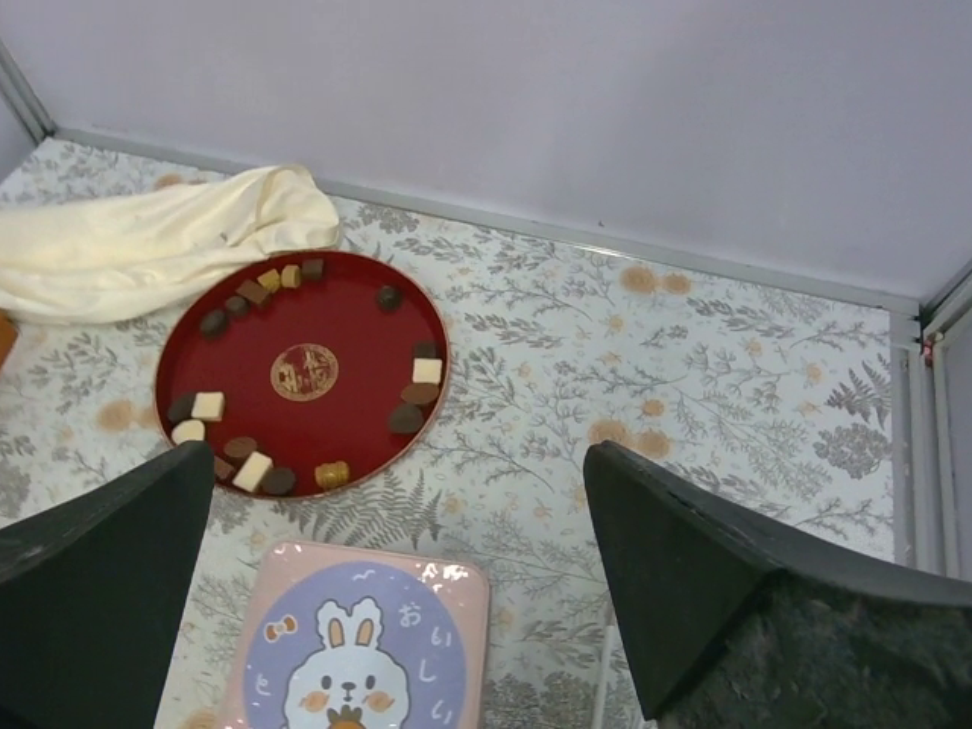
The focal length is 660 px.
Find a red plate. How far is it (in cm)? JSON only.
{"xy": [313, 426], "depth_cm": 64.6}
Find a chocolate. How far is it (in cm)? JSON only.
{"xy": [407, 418], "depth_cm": 62.3}
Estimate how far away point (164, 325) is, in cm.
73.4
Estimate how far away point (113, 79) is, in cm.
84.7
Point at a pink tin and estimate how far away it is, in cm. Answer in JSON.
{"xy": [362, 641], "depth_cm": 48.5}
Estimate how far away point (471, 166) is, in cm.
75.6
